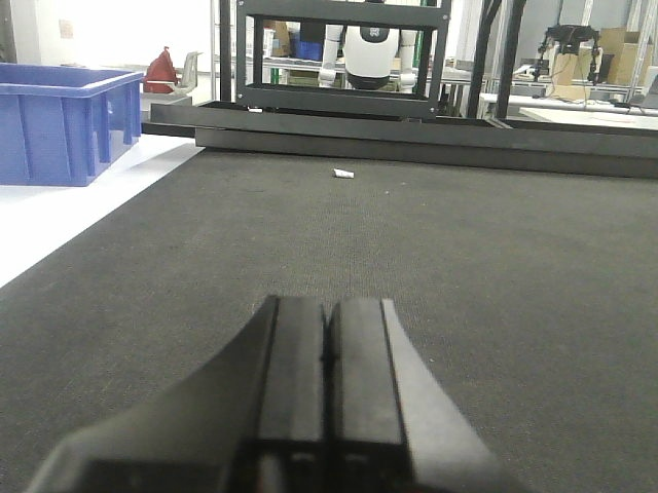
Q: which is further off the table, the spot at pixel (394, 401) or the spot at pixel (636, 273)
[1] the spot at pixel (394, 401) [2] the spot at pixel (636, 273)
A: 1
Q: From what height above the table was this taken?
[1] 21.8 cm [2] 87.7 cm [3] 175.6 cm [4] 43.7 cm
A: 1
